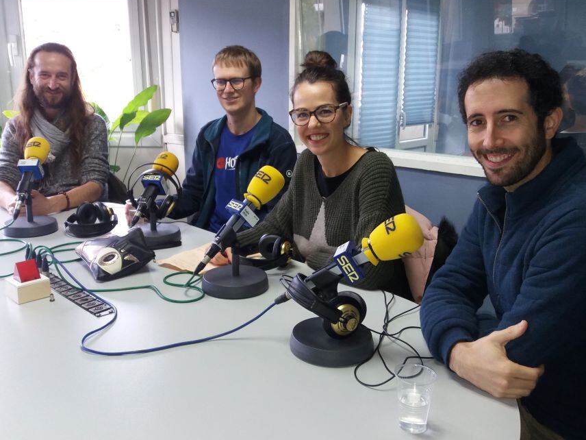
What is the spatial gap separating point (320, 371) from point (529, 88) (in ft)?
2.47

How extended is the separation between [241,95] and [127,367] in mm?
1452

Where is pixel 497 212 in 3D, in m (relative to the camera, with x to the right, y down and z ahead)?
(0.48, -0.02, 1.25)

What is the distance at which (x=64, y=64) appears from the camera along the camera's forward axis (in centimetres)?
253

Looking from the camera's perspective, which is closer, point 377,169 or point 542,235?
point 542,235

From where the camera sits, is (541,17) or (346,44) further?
(346,44)

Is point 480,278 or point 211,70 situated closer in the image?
point 480,278

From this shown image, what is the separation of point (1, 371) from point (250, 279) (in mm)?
616

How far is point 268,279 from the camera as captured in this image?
155cm

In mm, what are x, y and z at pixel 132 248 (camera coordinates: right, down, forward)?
(-478, 84, 1598)

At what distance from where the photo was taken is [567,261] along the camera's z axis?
100 centimetres

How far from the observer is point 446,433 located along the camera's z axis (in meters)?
0.88

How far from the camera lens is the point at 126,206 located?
2.17m

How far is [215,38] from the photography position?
3.57m

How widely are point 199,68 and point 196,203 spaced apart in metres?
1.63

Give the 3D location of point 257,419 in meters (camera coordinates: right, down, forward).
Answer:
(-0.06, 0.34, 0.92)

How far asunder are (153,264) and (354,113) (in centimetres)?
172

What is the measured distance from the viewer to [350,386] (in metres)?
1.02

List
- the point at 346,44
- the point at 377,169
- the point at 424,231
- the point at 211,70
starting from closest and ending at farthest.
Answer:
the point at 377,169
the point at 424,231
the point at 346,44
the point at 211,70

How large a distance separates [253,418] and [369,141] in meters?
2.27

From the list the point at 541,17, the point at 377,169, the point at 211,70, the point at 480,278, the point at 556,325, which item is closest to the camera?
the point at 556,325

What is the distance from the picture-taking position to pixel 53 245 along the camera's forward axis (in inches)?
72.1

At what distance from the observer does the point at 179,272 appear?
161cm
